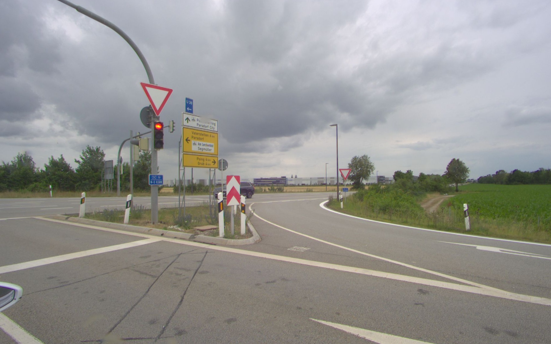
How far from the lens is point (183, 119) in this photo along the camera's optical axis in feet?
39.5

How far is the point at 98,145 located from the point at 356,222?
41862mm

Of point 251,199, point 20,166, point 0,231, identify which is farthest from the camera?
point 20,166

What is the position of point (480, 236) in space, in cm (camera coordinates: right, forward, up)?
(691, 959, -208)

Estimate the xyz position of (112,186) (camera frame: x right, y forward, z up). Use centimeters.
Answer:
(-2214, 3866, -188)

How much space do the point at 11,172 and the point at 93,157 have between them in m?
9.25

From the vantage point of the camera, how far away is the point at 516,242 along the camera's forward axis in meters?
8.04

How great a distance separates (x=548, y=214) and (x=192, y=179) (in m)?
36.3

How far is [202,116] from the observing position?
43.9ft

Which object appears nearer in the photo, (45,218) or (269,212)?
(45,218)

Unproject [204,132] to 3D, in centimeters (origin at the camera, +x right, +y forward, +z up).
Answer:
(-330, 1325, 176)

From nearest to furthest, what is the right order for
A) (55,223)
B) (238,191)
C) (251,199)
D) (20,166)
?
(238,191), (55,223), (251,199), (20,166)

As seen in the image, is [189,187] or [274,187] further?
[274,187]

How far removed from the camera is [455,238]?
8427 millimetres

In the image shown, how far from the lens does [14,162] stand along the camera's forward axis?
124 feet

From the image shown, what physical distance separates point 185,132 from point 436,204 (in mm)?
46258

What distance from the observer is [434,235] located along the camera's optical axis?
30.1ft

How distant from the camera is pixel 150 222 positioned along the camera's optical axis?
33.0 feet

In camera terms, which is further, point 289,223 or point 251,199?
point 251,199

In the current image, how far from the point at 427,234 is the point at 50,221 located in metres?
13.2

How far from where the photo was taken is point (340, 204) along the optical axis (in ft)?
76.8

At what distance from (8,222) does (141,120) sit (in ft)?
19.1

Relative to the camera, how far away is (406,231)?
397 inches
